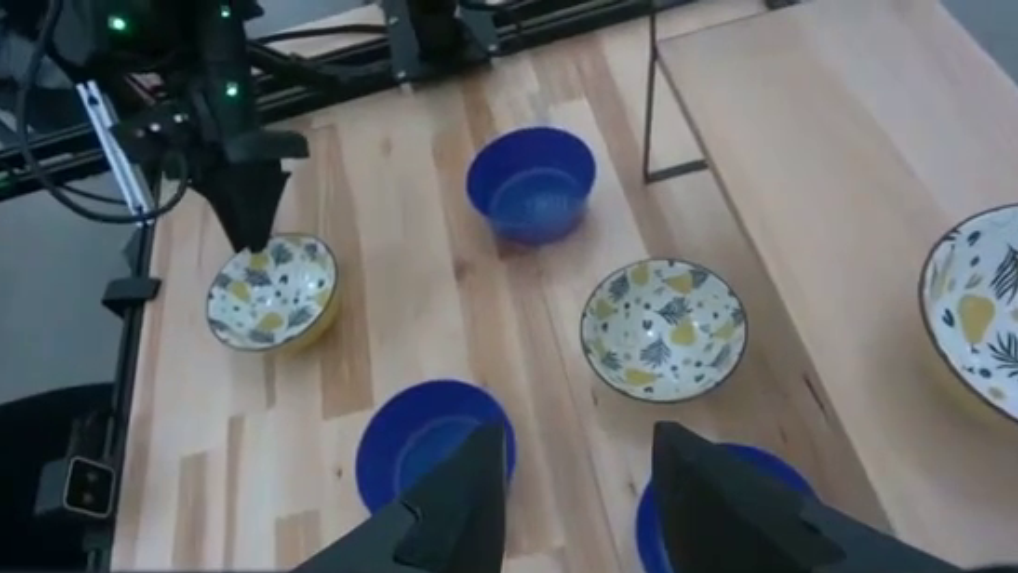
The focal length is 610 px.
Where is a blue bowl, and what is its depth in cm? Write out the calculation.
Position in the image: (533, 170)
Edge pixels: (471, 164), (584, 200)
Span in pixels = sqrt((584 - 471)^2 + (200 - 164)^2) = 119 px
Real span: about 11.1 cm
Depth = focal length * real span / span in pixels = 610 * 11.1 / 119 = 56.9 cm
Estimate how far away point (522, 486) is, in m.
0.453
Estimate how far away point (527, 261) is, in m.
0.550
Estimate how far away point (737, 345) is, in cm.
42.4
